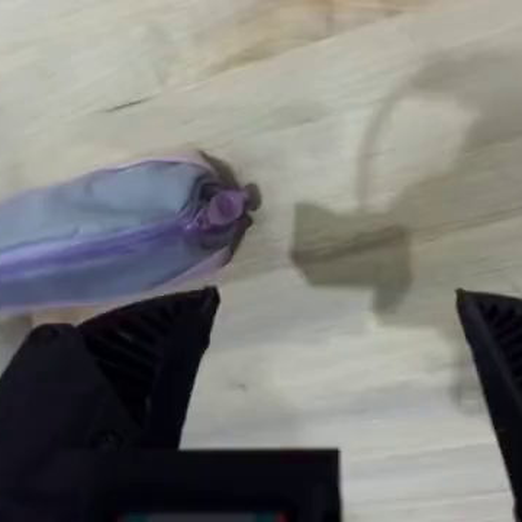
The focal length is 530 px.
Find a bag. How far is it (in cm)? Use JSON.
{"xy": [99, 238], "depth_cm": 29.5}
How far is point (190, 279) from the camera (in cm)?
36.4
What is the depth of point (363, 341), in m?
0.366
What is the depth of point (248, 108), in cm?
35.0
